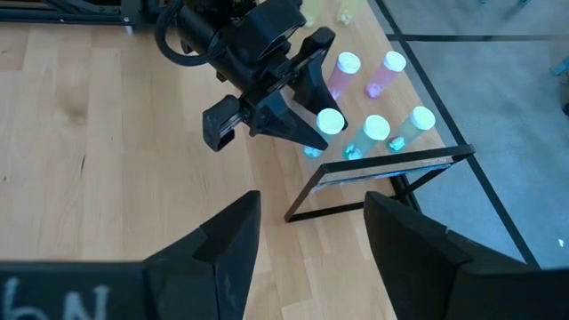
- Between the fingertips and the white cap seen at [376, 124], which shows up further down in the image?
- the fingertips
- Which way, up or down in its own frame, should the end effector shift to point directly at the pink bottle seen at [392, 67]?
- up
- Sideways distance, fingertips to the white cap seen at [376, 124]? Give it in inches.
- right: 3.3 inches
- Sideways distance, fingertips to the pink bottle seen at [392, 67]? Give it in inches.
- right: 4.7 inches
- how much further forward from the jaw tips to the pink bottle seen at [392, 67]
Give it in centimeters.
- 26.7 centimeters
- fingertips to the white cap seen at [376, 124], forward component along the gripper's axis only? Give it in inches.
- 7.4 inches
